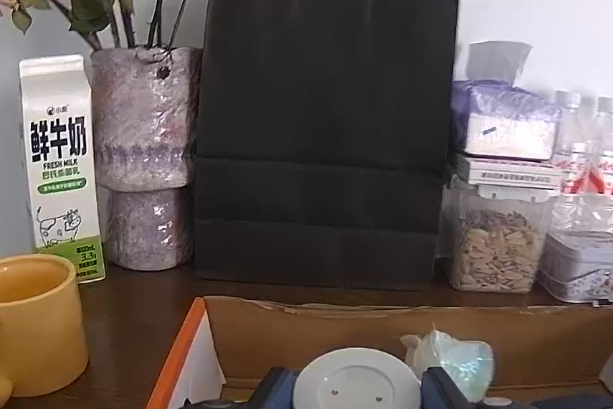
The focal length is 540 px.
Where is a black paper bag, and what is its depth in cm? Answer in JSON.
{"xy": [326, 129], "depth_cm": 52.1}
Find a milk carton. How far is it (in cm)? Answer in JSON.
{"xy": [59, 168], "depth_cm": 46.1}
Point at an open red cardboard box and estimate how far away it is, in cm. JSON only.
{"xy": [576, 344], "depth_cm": 38.5}
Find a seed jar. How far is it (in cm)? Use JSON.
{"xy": [494, 240], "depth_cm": 55.3}
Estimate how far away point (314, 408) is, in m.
0.128
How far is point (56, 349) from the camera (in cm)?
33.0
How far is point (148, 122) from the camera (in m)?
0.496
